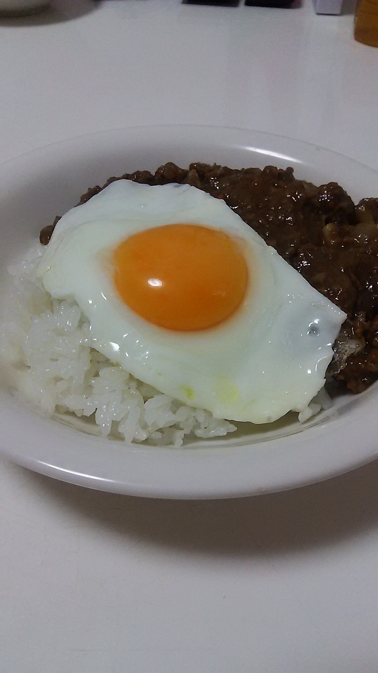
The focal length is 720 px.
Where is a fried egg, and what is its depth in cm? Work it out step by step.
Location: (194, 301)
Opposite edges: (62, 217), (323, 384)
Size in pixels = √((323 - 62)² + (384 - 217)²) = 310 px
Physical size ≈ 10.3 cm
Depth = focal length · physical size / size in pixels = 720 · 10.3 / 310 = 23.9 cm
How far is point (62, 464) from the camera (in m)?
0.201
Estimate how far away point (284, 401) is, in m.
0.231
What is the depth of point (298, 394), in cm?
23.2
